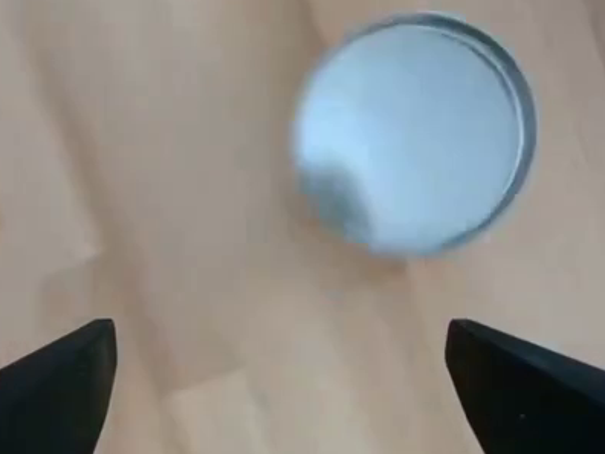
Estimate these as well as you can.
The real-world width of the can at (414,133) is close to 0.068 meters.
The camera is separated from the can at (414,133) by 0.142 meters.
